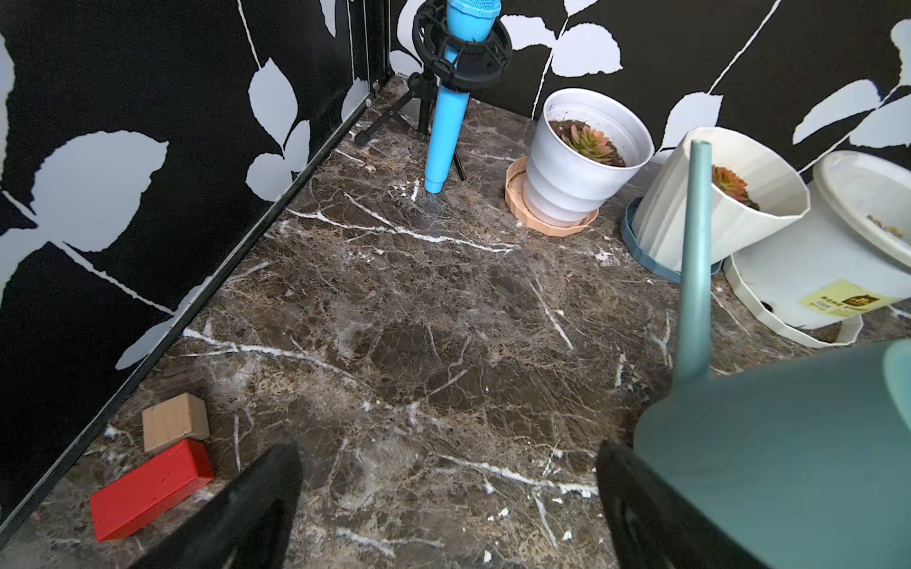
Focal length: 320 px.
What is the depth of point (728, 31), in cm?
42.7
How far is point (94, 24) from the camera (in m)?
0.215
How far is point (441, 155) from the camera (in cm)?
38.3
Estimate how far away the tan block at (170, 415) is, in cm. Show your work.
Actual span ≈ 3.0 cm
Endpoints: (166, 400), (179, 441)
Apparent span = √((179 - 166)² + (441 - 400)²) = 43 px
Distance = focal length · actual span / apparent span = 320 · 3.0 / 43 = 22.3 cm
